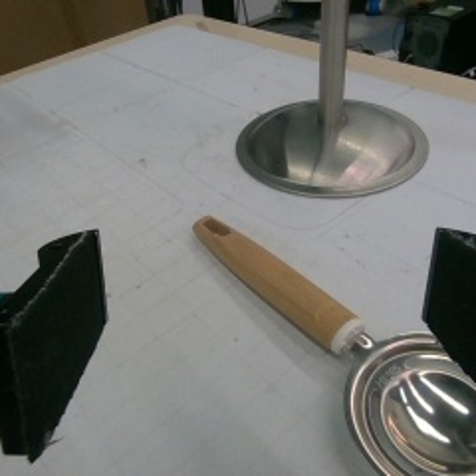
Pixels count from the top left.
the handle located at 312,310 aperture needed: 2.2 cm
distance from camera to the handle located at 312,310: 20.3 cm
